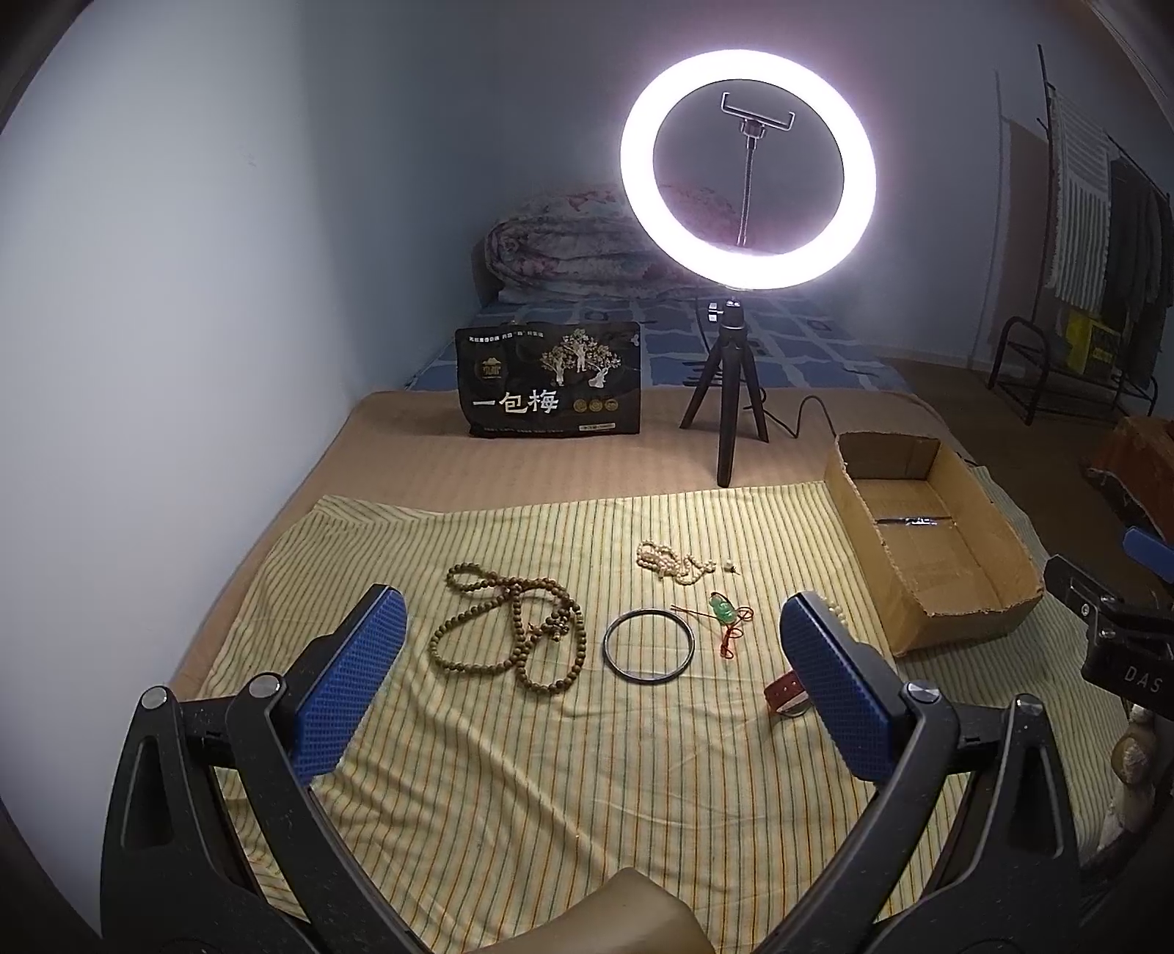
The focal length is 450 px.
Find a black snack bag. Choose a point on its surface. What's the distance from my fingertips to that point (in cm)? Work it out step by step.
Where the fingertips would meet: at (586, 582), depth ≈ 13.1 cm
Black snack bag: at (551, 381), depth ≈ 56.6 cm
Forward = object depth − fingertip depth = 56.6 − 13.1 = 43.5 cm
Right of the fingertips ≈ -4.5 cm
Down from the fingertips ≈ -14.0 cm
Total distance = √(forward² + right² + down²) = √(43.5² + (-4.5)² + (-14.0)²) = 45.9 cm
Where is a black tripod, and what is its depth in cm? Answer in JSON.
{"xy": [723, 395], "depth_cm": 49.1}
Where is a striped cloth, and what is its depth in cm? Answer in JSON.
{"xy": [514, 771], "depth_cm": 24.9}
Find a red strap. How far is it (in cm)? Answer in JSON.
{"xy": [787, 690], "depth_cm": 26.4}
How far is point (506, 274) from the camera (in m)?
1.163
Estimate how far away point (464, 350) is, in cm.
55.2
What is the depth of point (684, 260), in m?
0.430
